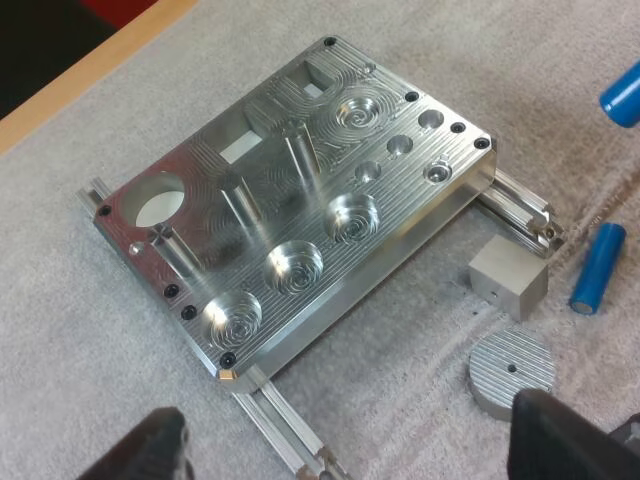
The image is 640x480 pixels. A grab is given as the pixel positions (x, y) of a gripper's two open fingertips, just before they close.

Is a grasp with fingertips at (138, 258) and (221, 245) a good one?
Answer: Yes

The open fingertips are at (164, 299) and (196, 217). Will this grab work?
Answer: Yes

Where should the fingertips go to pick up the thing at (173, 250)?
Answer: [[154, 274], [202, 237]]

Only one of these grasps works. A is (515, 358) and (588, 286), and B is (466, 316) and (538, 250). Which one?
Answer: B

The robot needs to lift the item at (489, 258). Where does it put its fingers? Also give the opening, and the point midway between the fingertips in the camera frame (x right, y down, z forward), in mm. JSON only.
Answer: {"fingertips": [[461, 311], [551, 260]], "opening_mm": 71, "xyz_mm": [118, 24, 413]}

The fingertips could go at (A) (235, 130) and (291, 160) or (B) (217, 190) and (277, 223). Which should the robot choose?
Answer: B

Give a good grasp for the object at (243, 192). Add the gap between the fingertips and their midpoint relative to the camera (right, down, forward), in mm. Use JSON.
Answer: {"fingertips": [[220, 222], [269, 195]], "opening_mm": 38, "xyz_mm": [-58, -28, 412]}

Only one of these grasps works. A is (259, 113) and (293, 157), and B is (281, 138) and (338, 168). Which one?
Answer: B

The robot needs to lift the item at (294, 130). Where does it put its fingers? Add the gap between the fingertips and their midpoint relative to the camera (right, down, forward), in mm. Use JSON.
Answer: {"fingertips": [[278, 167], [330, 148]], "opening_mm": 38, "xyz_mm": [-19, -64, 422]}

